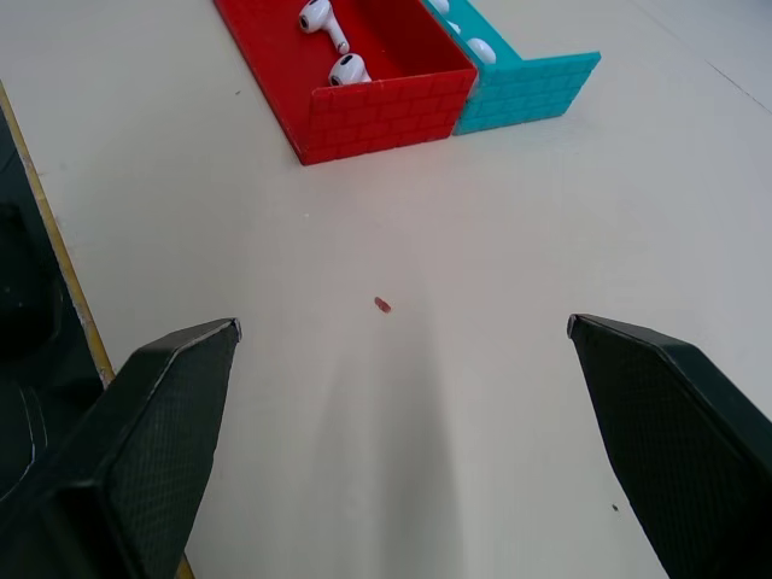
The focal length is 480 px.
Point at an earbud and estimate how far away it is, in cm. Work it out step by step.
Pixel: (350, 71)
Edge pixels: (330, 71), (365, 66)
Span in the image = √((365 − 330)² + (71 − 66)²) = 35 px
Physical span ≈ 1.7 cm
Depth = focal length × physical span / span in the image = 480 × 1.7 / 35 = 23.3 cm
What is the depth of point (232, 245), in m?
0.169
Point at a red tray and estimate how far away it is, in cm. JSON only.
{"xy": [414, 99], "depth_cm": 19.8}
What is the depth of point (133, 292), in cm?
15.3
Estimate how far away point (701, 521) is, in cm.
6.3
